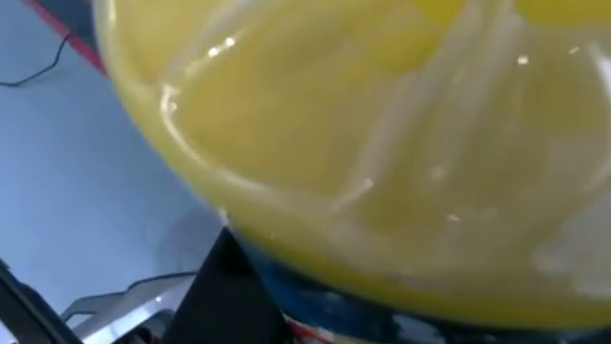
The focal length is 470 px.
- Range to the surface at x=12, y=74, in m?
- It's roughly 1.48 m from the lens.
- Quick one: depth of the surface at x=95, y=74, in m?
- Its depth is about 1.45 m.
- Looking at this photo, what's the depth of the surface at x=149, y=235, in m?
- 1.27 m.
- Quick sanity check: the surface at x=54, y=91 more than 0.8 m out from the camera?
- yes
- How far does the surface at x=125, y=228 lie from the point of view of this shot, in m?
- 1.29 m.
